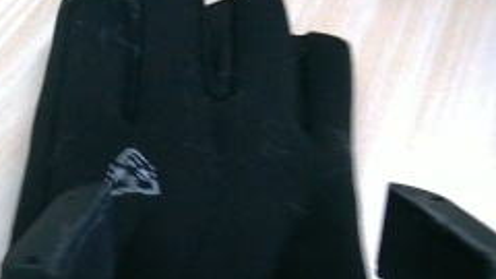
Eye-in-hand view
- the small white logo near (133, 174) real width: 0.6 inches
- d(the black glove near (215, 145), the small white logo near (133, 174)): 1.2 inches
